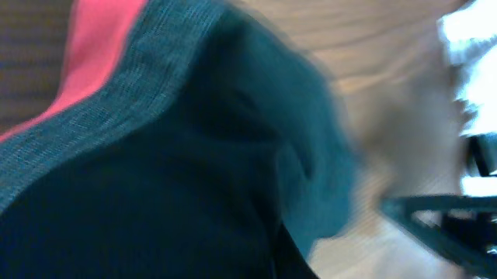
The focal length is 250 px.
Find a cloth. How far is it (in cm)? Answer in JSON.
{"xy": [211, 131], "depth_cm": 17.3}
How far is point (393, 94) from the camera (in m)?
0.281
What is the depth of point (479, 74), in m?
0.323
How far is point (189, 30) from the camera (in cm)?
16.7
